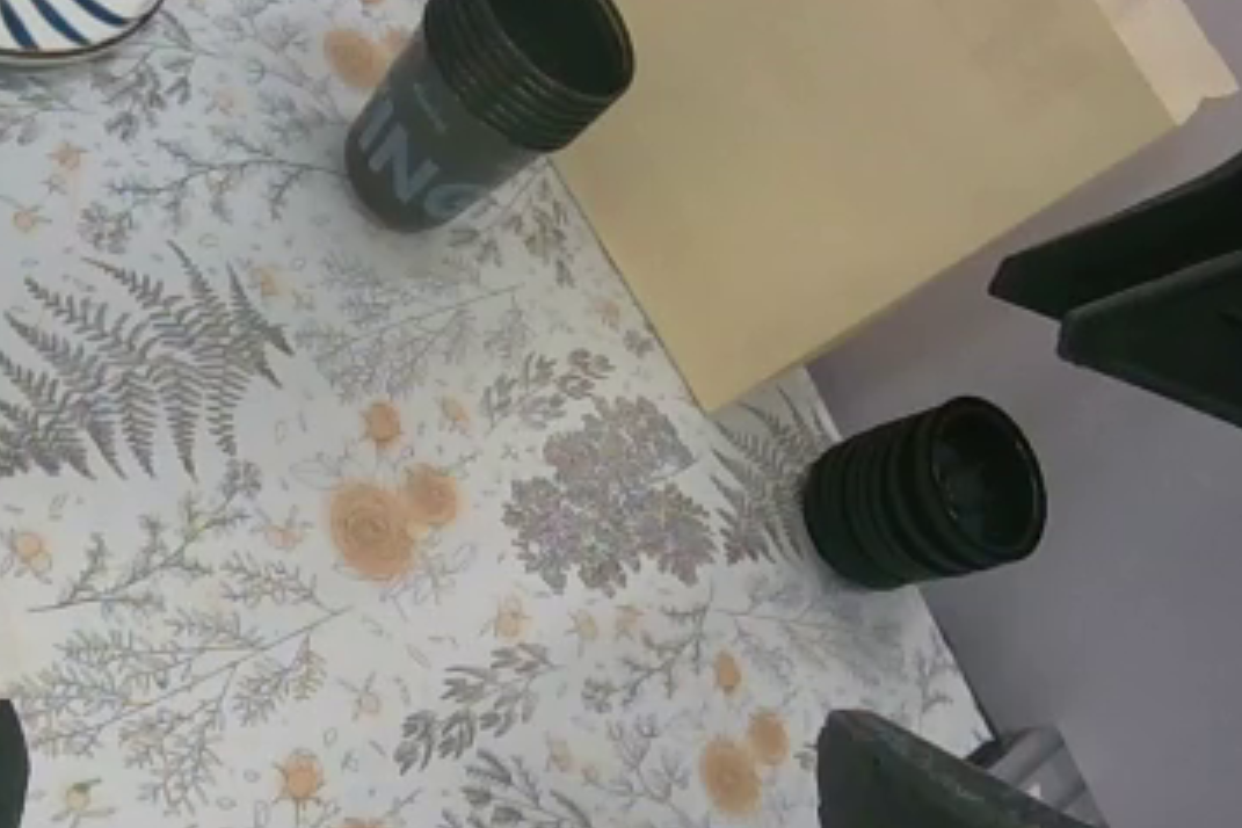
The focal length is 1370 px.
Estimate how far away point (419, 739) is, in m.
0.56
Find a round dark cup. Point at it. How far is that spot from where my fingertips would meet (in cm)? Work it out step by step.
Where the fingertips would meet: pixel (415, 738), depth ≈ 14.9 cm
Round dark cup: pixel (520, 53), depth ≈ 57.2 cm
Ahead = object depth − fingertip depth = 57.2 − 14.9 = 42.3 cm
Right of the fingertips ≈ 4.0 cm
Down from the fingertips ≈ -23.6 cm
Distance = √(ahead² + right² + down²) = √(42.3² + 4.0² + (-23.6)²) = 48.6 cm
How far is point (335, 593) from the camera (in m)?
0.57
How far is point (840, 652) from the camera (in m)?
0.75
